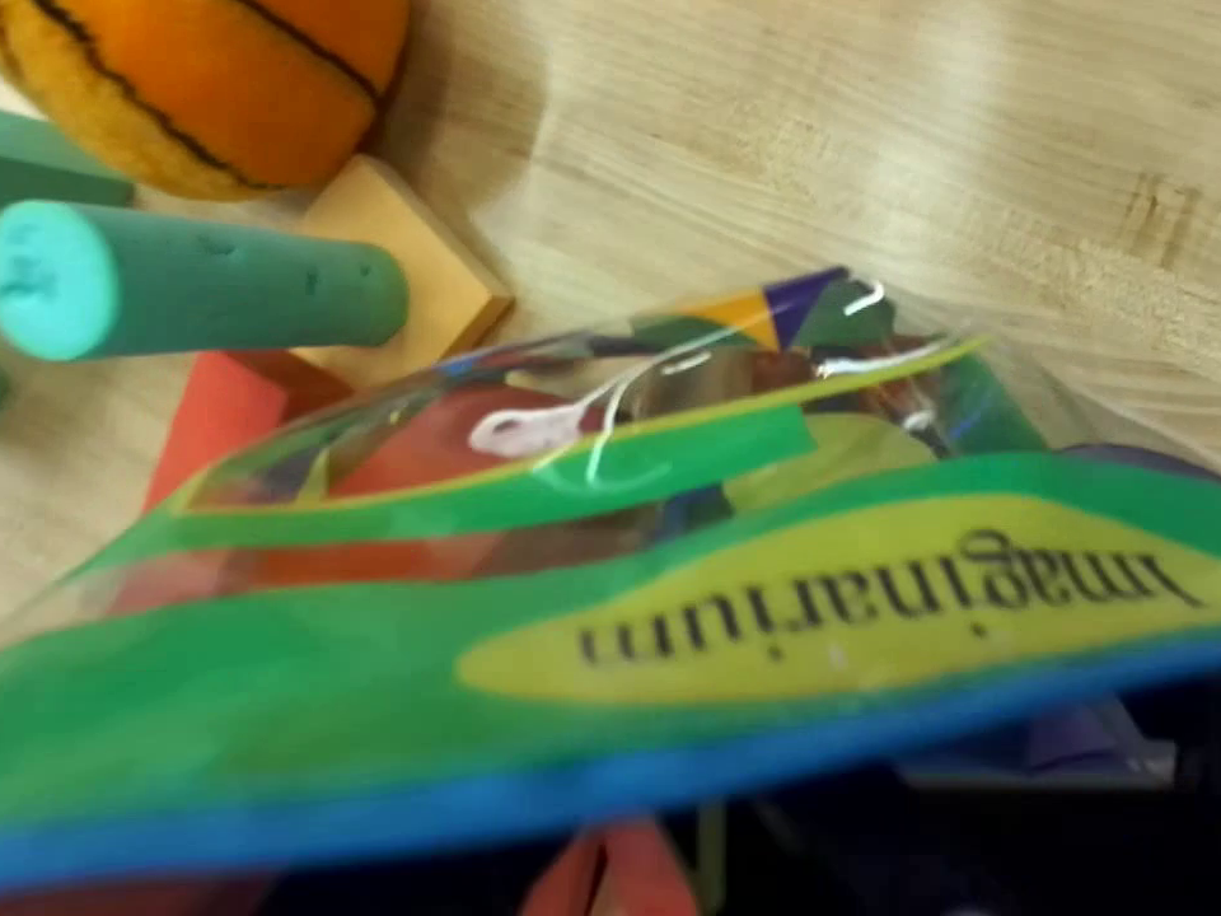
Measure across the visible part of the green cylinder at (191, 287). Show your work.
Real span ~ 3.6 cm
Edges: (186, 350), (198, 222)
Apparent span = sqrt((198 - 186)**2 + (350 - 222)**2) = 129 px
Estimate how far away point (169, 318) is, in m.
0.237
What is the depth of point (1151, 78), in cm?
29.9
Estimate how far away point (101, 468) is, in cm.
41.6
